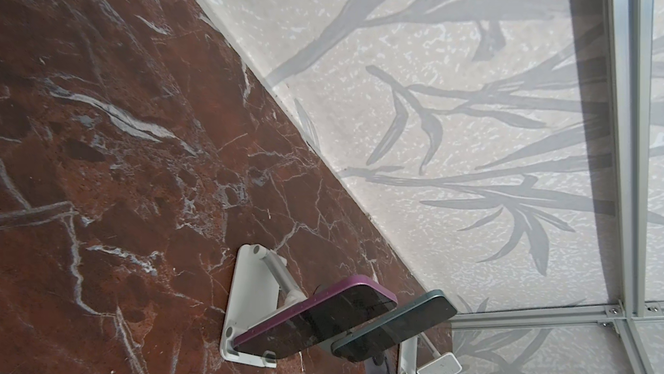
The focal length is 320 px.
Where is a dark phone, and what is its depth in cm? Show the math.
Position in the image: (396, 325)
Opposite edges: (338, 356), (448, 300)
Size in pixels = sqrt((448 - 338)^2 + (356 - 300)^2) = 123 px
Actual size: about 14.8 cm
Depth = focal length * actual size / size in pixels = 320 * 14.8 / 123 = 38.5 cm
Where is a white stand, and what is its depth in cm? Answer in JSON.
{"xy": [248, 306], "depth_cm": 33.4}
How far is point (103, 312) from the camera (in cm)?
23.8
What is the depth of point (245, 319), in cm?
32.8
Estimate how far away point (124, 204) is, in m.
0.266
